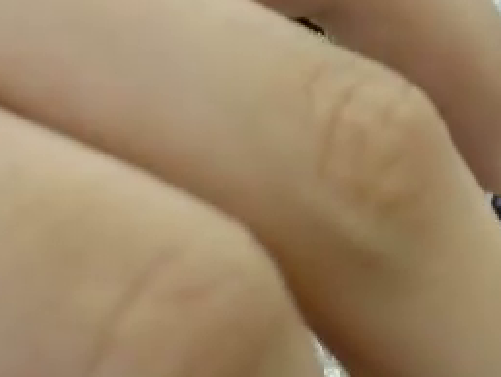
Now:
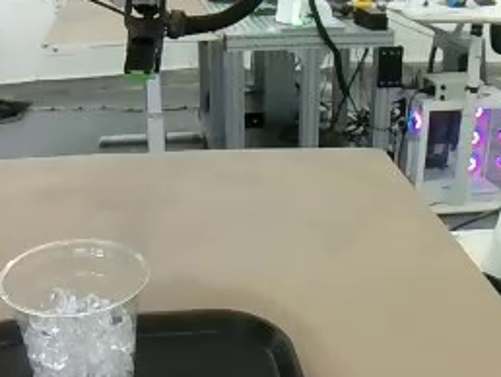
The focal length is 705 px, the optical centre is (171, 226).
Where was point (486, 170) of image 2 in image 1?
out of view
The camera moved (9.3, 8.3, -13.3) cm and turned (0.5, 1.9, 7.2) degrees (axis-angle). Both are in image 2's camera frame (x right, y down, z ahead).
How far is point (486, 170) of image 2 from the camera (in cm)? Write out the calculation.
Match in image 1: out of view, so can't triangulate
Depth by eye ≈ 257.9 cm
